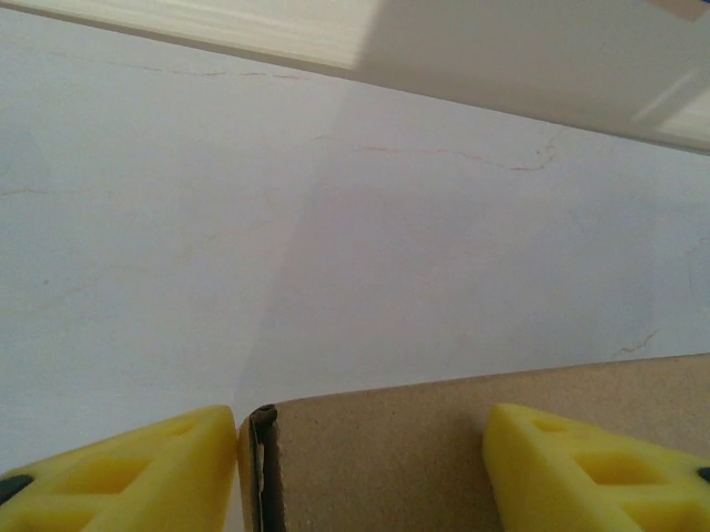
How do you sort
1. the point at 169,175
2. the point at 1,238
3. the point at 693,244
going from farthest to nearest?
the point at 693,244 > the point at 169,175 > the point at 1,238

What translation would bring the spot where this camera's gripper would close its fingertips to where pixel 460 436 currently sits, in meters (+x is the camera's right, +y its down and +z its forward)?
(0.021, 0.002, 0.000)

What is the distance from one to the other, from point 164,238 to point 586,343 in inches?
11.81

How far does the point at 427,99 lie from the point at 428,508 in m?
0.36

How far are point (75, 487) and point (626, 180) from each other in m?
0.49

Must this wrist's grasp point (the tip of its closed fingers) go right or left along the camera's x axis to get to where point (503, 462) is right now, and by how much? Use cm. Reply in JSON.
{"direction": "right", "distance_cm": 2.8}

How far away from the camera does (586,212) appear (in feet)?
1.27

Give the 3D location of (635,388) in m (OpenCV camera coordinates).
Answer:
(0.077, 0.034, 0.118)

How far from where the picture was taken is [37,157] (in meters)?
0.25

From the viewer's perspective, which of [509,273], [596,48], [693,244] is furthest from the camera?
[693,244]

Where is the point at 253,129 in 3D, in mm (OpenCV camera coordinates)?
(-72, -96, 307)

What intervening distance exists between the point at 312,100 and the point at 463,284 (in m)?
0.18

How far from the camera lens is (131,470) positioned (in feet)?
0.23

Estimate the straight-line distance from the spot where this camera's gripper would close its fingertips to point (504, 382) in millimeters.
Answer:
36

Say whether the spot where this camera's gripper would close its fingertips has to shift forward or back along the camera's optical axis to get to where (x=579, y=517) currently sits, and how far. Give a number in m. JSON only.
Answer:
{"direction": "back", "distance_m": 0.036}

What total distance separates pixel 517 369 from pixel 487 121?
22.6 centimetres

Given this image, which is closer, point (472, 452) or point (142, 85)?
point (472, 452)

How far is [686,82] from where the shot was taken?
42.9cm

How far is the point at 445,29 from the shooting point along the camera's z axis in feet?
1.13

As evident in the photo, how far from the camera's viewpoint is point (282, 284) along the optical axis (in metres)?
0.26

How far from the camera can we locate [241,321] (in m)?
0.25

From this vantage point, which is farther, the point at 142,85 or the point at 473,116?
the point at 473,116

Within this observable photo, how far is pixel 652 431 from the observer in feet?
0.37

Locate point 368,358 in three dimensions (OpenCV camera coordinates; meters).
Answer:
(0.008, 0.056, 0.262)

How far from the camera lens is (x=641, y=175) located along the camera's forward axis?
0.44 metres

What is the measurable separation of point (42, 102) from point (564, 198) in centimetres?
39.7

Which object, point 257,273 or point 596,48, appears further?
point 596,48
